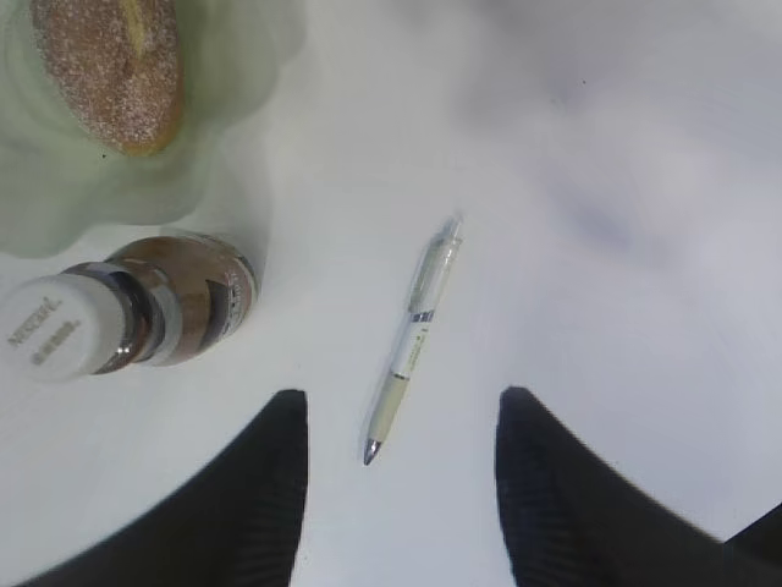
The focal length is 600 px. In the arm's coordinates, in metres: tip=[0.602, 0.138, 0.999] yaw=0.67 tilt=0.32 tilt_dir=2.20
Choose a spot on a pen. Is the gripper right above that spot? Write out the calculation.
Pen: pixel (413, 341)
Spot straight below the gripper: (391, 308)
Gap right in the image ≈ 0.012 m
Gap up in the image ≈ -0.017 m
Image right, in the arm's axes = (cos(yaw), sin(yaw)) = (cos(0.67), sin(0.67)) = (0.784, 0.621)
Image up, in the arm's axes = (-sin(yaw), cos(yaw)) = (-0.621, 0.784)
Move = gap right × image right + gap up × image up = 0.012 × (0.784, 0.621) + (-0.017) × (-0.621, 0.784) = (0.020, -0.006) m
Goal = tip + move = (0.602, 0.138) + (0.020, -0.006) = (0.622, 0.132) m
Distance to move = √(0.020² + (-0.006)²) = 0.021 m
Lined up (within 0.02 m)? 0.021 ≥ 0.02, so no
